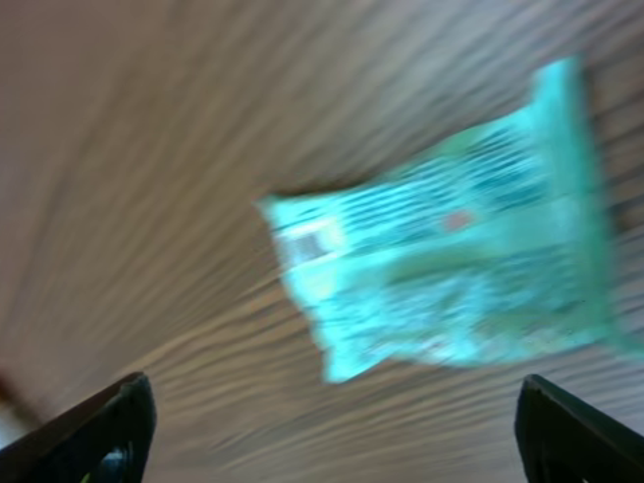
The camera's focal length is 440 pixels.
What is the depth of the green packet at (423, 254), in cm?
17.8
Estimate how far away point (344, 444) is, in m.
0.231
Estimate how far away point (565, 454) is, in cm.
7.6
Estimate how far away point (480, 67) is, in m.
0.138
